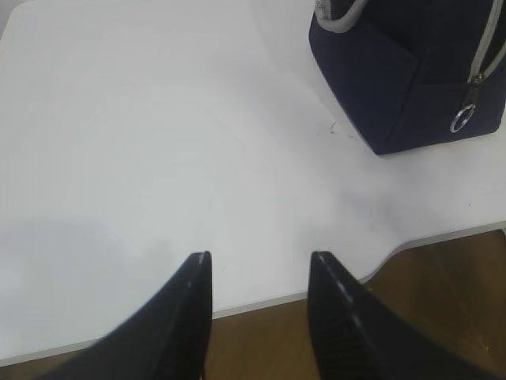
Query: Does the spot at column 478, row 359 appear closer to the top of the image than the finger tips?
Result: No.
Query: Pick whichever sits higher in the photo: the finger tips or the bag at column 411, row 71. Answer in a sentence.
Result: In the photo, the bag at column 411, row 71 appears higher than the finger tips.
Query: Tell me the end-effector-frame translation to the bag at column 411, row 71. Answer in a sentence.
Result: The fingertips will meet the bag at column 411, row 71 after a gripper-frame move of 0.126 m to the right, 0.041 m up and 0.233 m forward.
